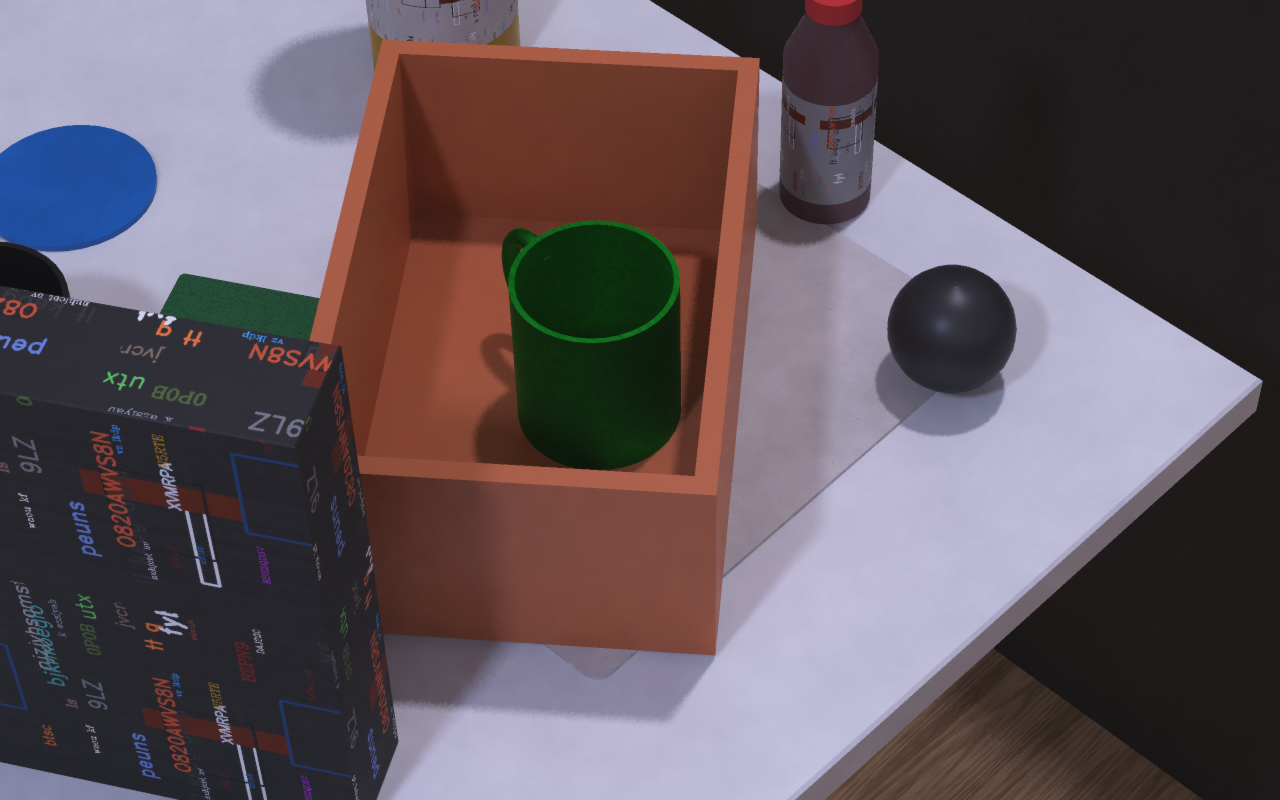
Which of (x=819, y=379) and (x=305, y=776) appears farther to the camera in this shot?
(x=819, y=379)

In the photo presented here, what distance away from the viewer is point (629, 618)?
4.243 feet

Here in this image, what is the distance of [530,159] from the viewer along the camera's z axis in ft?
4.837

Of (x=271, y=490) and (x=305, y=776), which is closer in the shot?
(x=271, y=490)

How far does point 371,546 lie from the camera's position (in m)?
1.271

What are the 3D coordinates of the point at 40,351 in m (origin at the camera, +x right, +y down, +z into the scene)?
(-0.238, -0.019, 1.078)

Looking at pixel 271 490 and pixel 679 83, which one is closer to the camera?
pixel 271 490

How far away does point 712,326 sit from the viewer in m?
1.290

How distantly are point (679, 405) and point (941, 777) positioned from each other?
2.939ft

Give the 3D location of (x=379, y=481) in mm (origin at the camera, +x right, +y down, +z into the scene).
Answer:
(-119, 37, 1235)

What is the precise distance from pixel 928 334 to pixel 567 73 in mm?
236

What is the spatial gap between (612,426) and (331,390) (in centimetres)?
30.6

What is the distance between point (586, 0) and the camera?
1.644 meters

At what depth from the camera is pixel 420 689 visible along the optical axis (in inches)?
51.23

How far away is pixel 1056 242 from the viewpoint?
193.0 centimetres

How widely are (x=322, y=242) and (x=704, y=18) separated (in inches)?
26.00

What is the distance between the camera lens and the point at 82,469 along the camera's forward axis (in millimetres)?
1087
